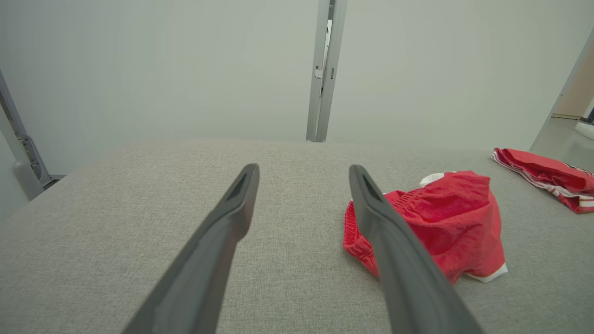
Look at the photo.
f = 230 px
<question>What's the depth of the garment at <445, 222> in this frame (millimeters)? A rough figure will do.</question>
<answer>186</answer>
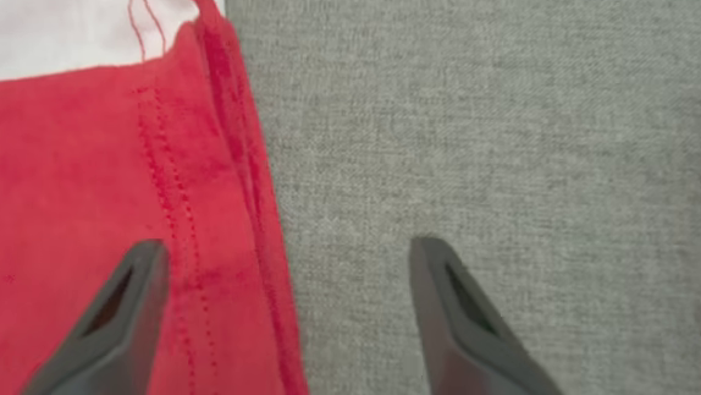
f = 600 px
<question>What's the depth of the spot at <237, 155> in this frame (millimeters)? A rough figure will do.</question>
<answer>139</answer>
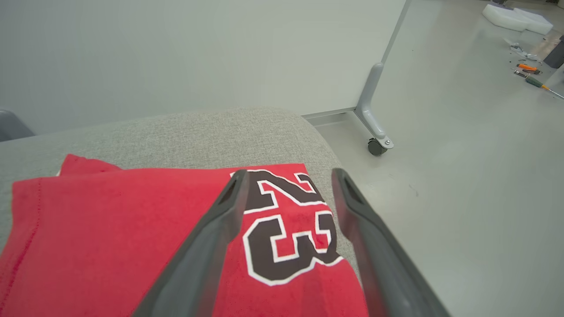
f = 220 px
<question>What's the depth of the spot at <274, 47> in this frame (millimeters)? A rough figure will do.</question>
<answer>540</answer>
